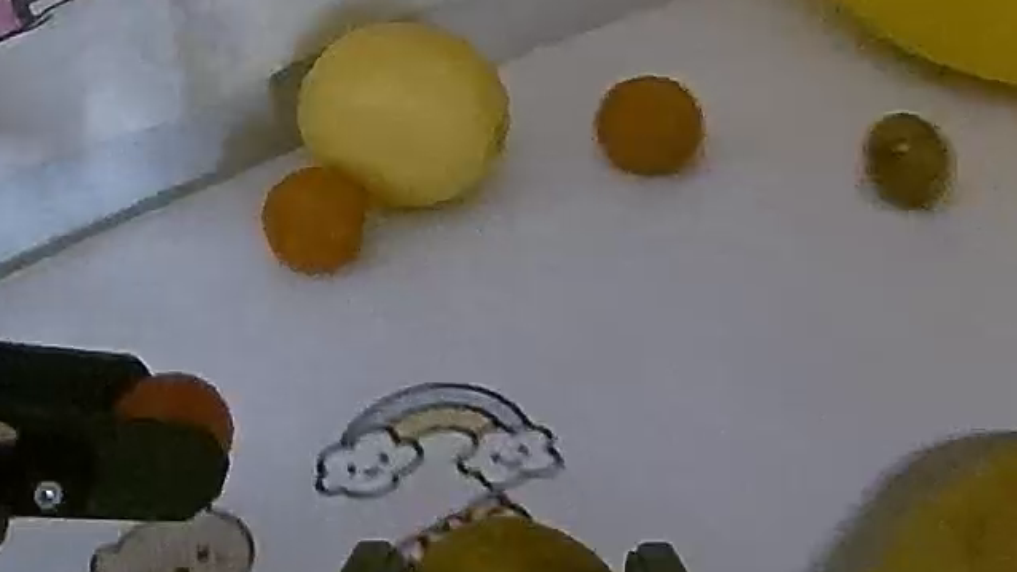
Select the object that is smaller in real life: the small round orange fruit at [646, 121] or the round yellow citrus-like fruit at [399, 107]. the small round orange fruit
Horizontally in the photo, is the path from the round yellow citrus-like fruit at [399, 107] to the small round orange fruit at [646, 121] to the right or to the left? right
